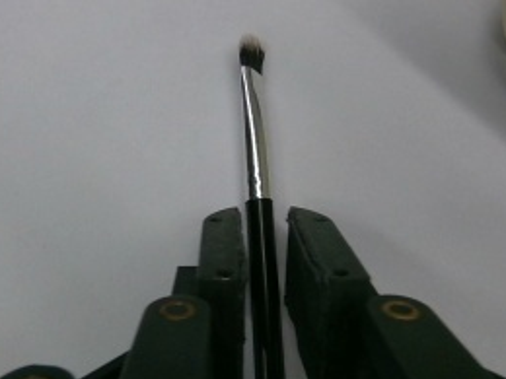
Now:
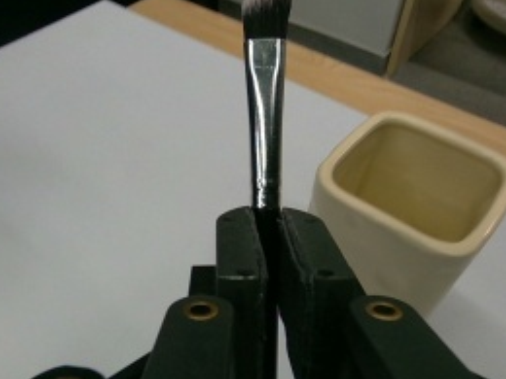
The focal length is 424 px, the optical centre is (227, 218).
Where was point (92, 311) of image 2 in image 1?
[52, 45]
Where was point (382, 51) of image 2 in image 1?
out of view
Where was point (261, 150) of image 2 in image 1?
moved
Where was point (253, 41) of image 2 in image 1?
moved
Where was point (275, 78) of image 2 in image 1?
moved
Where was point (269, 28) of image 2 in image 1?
moved
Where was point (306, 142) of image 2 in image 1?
out of view
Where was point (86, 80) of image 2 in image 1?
out of view
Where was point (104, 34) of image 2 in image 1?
out of view
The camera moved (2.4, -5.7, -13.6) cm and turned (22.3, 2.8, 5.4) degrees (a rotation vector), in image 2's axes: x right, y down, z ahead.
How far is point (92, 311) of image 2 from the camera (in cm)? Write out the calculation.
In image 1: (52, 45)
Lens distortion: small
Without the rotation = (52, 45) rotated by (-22.3, -2.8, -5.4) degrees = (33, 234)
Shift in y = 234 − 311 = -77 px
Pixels from centre = 234 − 218 = 16 px
Depth = (focal length × move down − pixels from centre × move ahead) / shift = (424 × (-5.7) − 16 × (-13.6)) / (-77) = (-2416.8 − (-217.6)) / (-77) = -2199.2 / (-77) = 28.6 cm
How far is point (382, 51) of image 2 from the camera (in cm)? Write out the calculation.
In image 1: out of view, so can't triangulate
Estimated depth ≈ 145.2 cm
